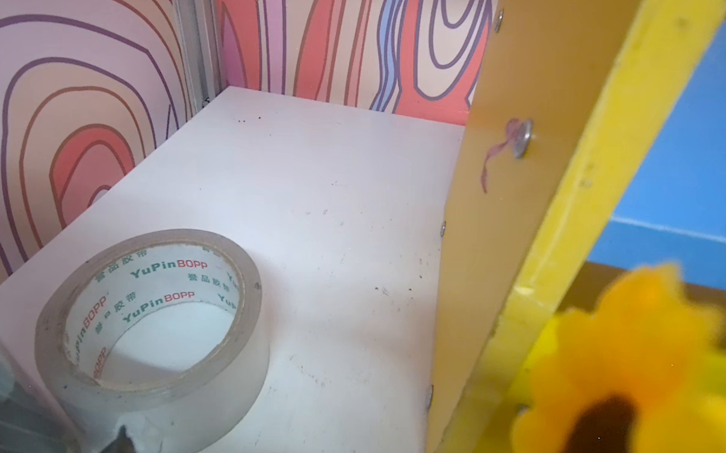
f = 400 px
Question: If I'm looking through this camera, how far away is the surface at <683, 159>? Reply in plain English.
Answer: The surface at <683, 159> is at a depth of 4.3in.

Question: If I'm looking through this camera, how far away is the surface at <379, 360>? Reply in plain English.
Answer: The surface at <379, 360> is at a depth of 8.7in.

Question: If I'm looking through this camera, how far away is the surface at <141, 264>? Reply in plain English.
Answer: The surface at <141, 264> is at a depth of 8.2in.

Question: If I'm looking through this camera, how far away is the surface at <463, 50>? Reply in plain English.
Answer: The surface at <463, 50> is at a depth of 17.2in.

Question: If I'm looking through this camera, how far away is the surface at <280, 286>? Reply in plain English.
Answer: The surface at <280, 286> is at a depth of 9.9in.

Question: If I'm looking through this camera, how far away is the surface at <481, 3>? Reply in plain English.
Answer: The surface at <481, 3> is at a depth of 16.2in.

